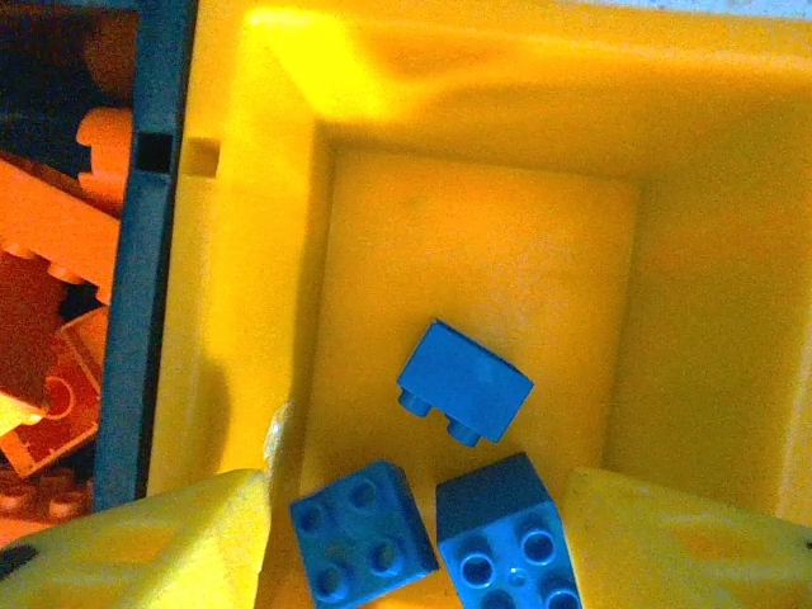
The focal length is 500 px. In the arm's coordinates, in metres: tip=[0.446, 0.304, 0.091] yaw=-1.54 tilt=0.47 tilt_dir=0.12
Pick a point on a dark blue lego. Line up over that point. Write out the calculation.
Dark blue lego: at (364, 546)
Going straight down, the gripper lands at: (424, 417)
Error right in the image ≈ -0.015 m
Error up in the image ≈ -0.026 m
Image right, in the arm's axes = (cos(yaw), sin(yaw)) = (cos(-1.54), sin(-1.54)) = (0.031, -1.000)
Image up, in the arm's axes = (-sin(yaw), cos(yaw)) = (1.000, 0.031)
Move = error right × image right + error up × image up = -0.015 × (0.031, -1.000) + (-0.026) × (1.000, 0.031) = (-0.026, 0.014) m
Target = tip + move = (0.446, 0.304) + (-0.026, 0.014) = (0.420, 0.318) m
Length of the move = √((-0.026)² + 0.014²) = 0.030 m
Already lined up (within 0.02 m)? 0.030 ≥ 0.02, so no
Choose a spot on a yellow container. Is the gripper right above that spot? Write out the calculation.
Yellow container: at (571, 183)
Going straight down, the gripper lands at: (424, 417)
Error right in the image ≈ 0.047 m
Error up in the image ≈ 0.075 m
Image right, in the arm's axes = (cos(yaw), sin(yaw)) = (cos(-1.54), sin(-1.54)) = (0.031, -1.000)
Image up, in the arm's axes = (-sin(yaw), cos(yaw)) = (1.000, 0.031)
Move = error right × image right + error up × image up = 0.047 × (0.031, -1.000) + 0.075 × (1.000, 0.031) = (0.076, -0.045) m
Target = tip + move = (0.446, 0.304) + (0.076, -0.045) = (0.522, 0.259) m
Length of the move = √(0.076² + (-0.045)²) = 0.088 m
Lined up (within 0.02 m)? 0.088 ≥ 0.02, so no
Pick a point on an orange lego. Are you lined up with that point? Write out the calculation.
Orange lego: at (34, 504)
Going straight down, the gripper lands at: (424, 417)
Error right in the image ≈ -0.114 m
Error up in the image ≈ -0.021 m
Image right, in the arm's axes = (cos(yaw), sin(yaw)) = (cos(-1.54), sin(-1.54)) = (0.031, -1.000)
Image up, in the arm's axes = (-sin(yaw), cos(yaw)) = (1.000, 0.031)
Move = error right × image right + error up × image up = -0.114 × (0.031, -1.000) + (-0.021) × (1.000, 0.031) = (-0.025, 0.113) m
Target = tip + move = (0.446, 0.304) + (-0.025, 0.113) = (0.421, 0.417) m
Length of the move = √((-0.025)² + 0.113²) = 0.116 m
Lined up (within 0.02 m)? 0.116 ≥ 0.02, so no
